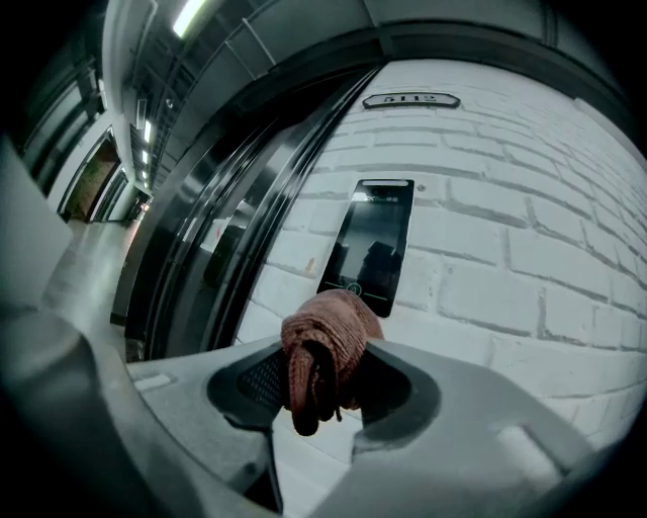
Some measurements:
1. What's the distance from my viewpoint to the surface at (458, 303)?
11.7 centimeters
2. quick q: the surface at (341, 236) farther from cam than the cloth at pixel (324, 345)? (yes/no)
yes
3. Could you estimate how far the surface at (214, 270) is from the camera?
21.5 centimeters
4. Which sits closer to the camera, the surface at (356, 135) or the surface at (286, 280), in this frame?
the surface at (286, 280)
5. Depth check: is the surface at (222, 381) in front of the surface at (437, 213) from the camera's point of view? (yes/no)
yes
6. How far would I have to move to get from the surface at (214, 270) to the surface at (356, 135) in a straight line?
38.4 centimeters
